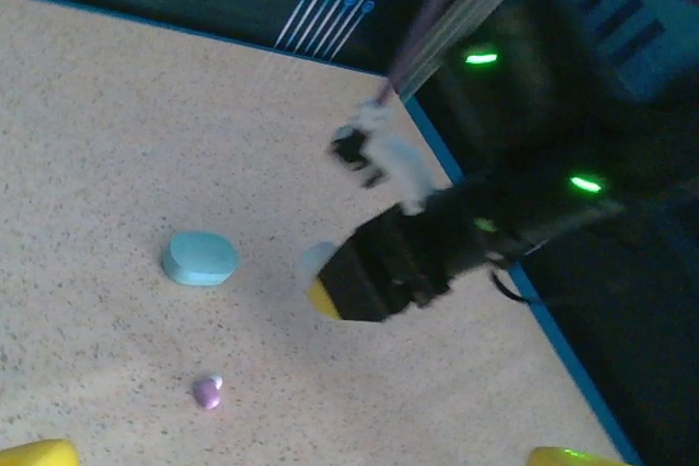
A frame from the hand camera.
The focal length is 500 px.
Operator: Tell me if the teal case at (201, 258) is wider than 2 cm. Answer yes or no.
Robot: Yes.
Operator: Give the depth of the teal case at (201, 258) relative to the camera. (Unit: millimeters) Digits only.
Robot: 391
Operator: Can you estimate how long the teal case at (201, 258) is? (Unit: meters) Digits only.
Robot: 0.063
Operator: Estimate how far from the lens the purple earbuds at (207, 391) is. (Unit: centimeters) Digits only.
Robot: 35.1
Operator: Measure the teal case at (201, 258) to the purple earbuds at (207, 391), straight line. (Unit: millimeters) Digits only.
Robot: 106
